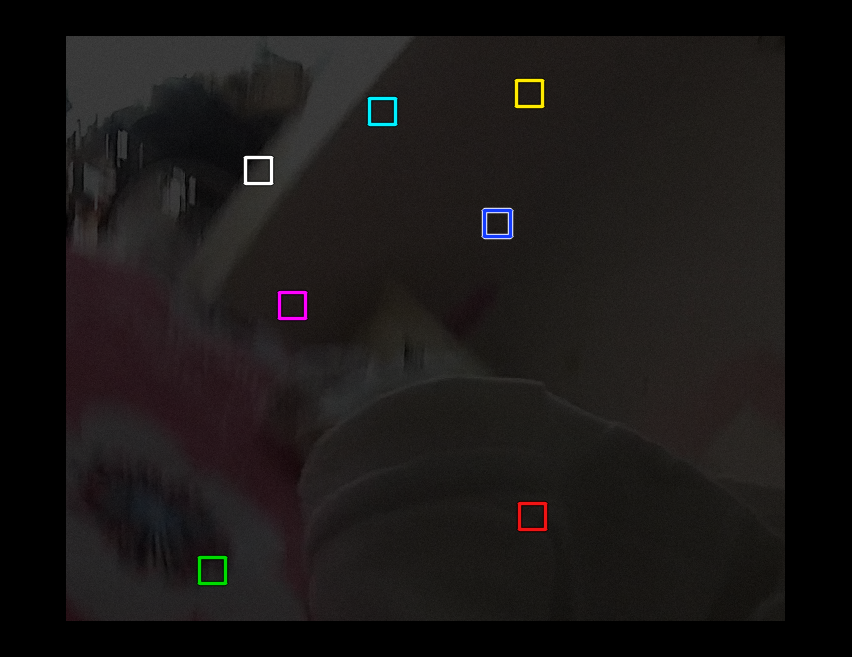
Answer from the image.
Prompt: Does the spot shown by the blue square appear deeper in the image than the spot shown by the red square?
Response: yes

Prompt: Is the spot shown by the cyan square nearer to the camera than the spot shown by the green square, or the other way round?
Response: the spot shown by the green square

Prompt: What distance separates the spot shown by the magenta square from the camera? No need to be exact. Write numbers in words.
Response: six feet

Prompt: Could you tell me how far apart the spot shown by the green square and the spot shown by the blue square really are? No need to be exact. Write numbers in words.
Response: six feet

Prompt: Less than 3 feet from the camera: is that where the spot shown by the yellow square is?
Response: no

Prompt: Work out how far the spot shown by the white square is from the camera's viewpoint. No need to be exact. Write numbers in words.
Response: seven feet

